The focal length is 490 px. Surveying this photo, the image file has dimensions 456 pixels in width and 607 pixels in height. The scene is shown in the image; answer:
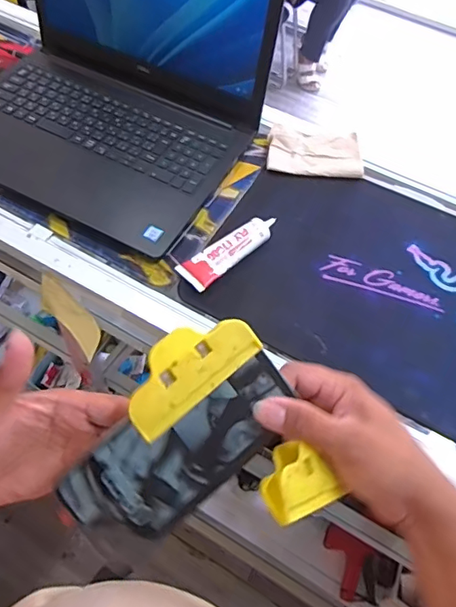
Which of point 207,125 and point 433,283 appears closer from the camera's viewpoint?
point 433,283

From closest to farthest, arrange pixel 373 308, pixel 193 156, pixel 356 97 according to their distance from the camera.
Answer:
pixel 373 308
pixel 193 156
pixel 356 97

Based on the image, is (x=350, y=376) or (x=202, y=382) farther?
(x=350, y=376)

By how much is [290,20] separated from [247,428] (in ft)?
7.314

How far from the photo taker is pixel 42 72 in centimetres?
69.4

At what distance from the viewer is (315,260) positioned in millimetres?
578

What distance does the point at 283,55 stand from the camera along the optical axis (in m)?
2.241

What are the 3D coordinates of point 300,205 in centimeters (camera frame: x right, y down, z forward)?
(9.4, -12.8, 62.4)

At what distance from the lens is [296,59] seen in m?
2.306

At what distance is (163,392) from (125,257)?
0.852 feet

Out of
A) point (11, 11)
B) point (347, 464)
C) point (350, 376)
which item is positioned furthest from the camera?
point (11, 11)

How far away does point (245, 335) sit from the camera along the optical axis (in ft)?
1.141

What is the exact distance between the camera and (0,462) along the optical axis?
352 millimetres

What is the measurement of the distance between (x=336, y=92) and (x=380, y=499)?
239.2 centimetres

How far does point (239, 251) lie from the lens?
1.822 ft

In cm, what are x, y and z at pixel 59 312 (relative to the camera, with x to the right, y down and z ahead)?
(-21.6, 0.9, 63.6)

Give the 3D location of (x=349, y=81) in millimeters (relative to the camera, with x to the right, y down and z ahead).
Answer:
(626, -1142, 2418)

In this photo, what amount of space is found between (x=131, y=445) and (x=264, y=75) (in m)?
0.483

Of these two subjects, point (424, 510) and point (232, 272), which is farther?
point (232, 272)

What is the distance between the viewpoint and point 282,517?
31.1 centimetres

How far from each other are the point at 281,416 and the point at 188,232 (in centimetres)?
30.1

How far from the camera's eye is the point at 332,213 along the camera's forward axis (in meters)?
0.617

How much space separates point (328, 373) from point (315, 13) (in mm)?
2256
